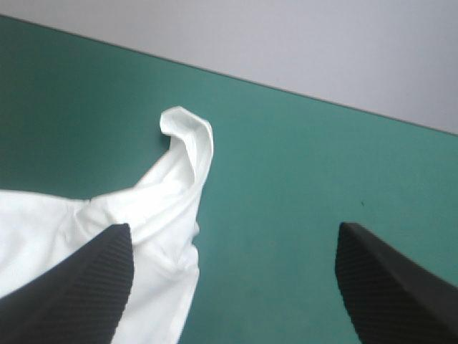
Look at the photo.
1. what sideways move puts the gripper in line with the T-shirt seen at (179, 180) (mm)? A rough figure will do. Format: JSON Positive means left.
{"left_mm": 47}
